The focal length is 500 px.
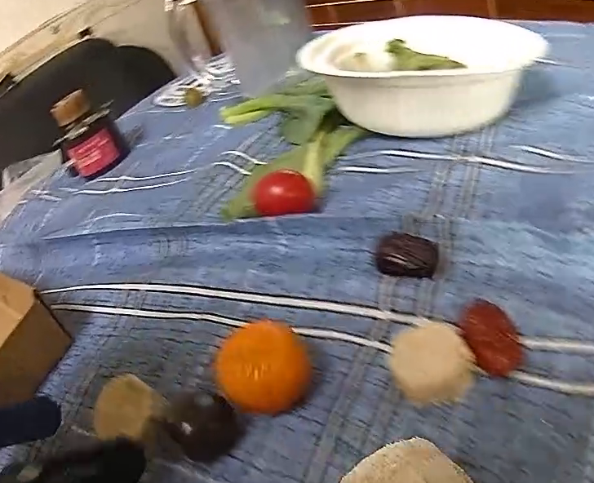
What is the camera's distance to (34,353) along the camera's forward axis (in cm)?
24.8

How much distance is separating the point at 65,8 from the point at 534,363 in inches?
66.26

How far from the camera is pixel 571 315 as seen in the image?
6.29 inches

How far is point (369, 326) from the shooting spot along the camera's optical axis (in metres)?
0.19

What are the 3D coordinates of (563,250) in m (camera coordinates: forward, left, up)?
(0.180, -0.105, 0.000)

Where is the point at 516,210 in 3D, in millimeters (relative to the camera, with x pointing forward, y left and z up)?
(218, -100, 18)

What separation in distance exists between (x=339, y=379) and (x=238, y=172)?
0.20 meters

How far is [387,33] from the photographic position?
0.35 metres

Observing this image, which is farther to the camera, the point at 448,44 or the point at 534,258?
the point at 448,44

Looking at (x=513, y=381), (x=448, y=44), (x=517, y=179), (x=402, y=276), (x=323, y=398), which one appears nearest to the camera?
(x=513, y=381)

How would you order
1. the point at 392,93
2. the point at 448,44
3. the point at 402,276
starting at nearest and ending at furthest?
the point at 402,276 → the point at 392,93 → the point at 448,44

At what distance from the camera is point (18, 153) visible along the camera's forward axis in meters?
1.15

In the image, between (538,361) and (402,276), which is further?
(402,276)

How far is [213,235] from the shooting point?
276 mm

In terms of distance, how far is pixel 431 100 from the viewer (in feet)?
0.88

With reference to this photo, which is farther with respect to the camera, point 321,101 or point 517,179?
point 321,101

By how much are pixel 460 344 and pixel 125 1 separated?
1704mm

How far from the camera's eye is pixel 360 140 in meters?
0.32

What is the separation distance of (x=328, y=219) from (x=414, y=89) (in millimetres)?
91

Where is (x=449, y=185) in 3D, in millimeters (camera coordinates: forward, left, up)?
(250, -76, 31)

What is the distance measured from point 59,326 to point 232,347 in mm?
143

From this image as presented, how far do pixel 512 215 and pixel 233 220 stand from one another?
0.14m

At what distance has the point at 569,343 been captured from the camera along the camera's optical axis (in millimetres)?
152
